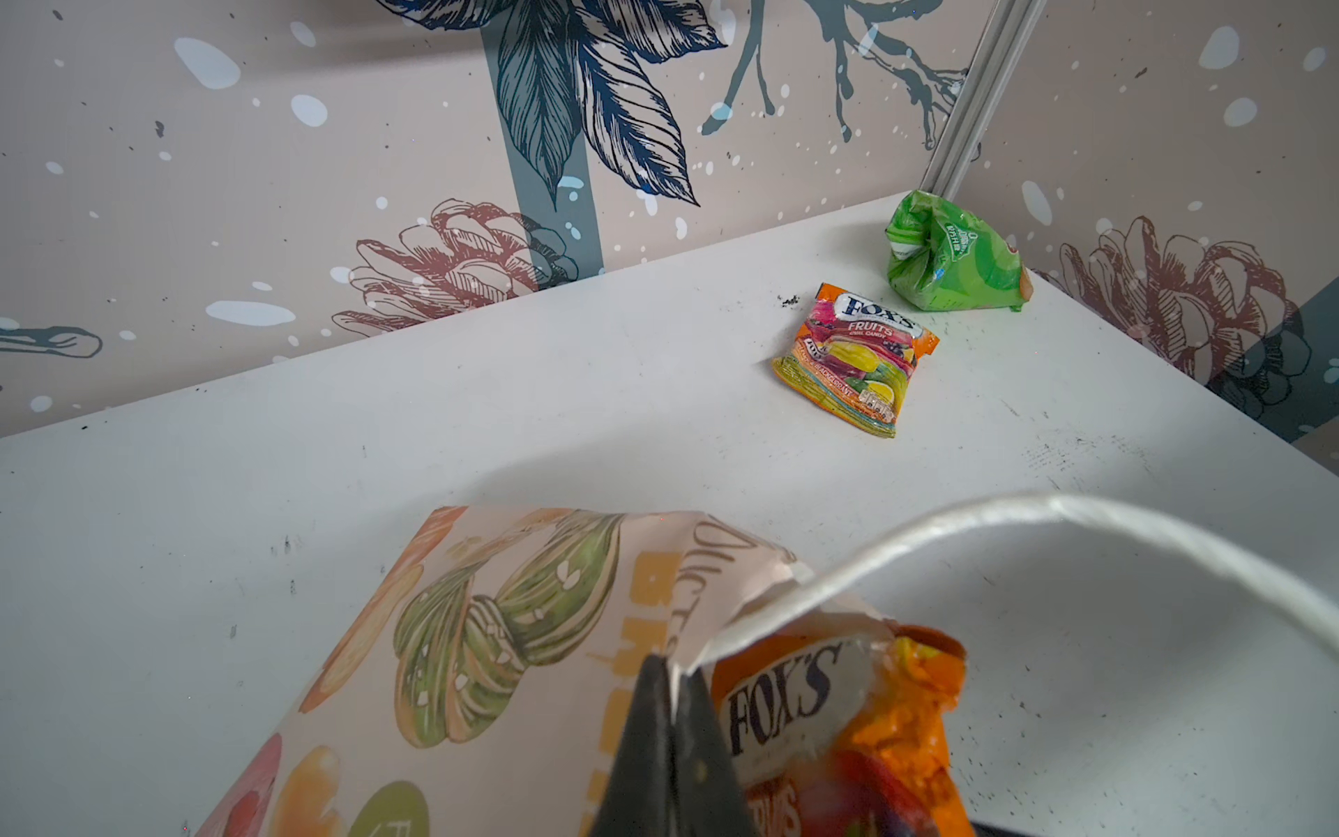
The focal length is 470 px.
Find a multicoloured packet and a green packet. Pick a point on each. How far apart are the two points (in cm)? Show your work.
Multicoloured packet: pixel (858, 350), depth ≈ 46.7 cm
Green packet: pixel (955, 268), depth ≈ 50.9 cm
Offset across the image ≈ 15.1 cm
Depth offset = 50.9 - 46.7 = 4.2 cm
Total distance = √(offset across the image² + depth offset²) = √(15.1² + 4.2²) = 15.7 cm
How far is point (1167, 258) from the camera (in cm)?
54.6
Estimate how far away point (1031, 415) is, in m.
0.47
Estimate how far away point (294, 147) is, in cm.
40.4
